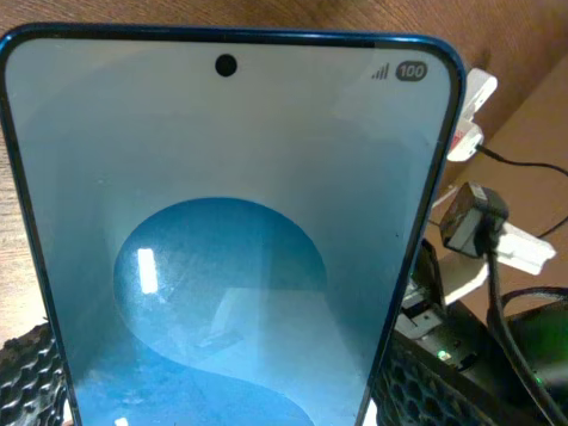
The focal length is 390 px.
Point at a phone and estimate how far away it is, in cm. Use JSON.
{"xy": [228, 152], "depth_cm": 5.9}
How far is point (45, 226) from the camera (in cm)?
6.6
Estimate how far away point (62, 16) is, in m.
0.157
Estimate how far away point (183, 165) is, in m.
0.061
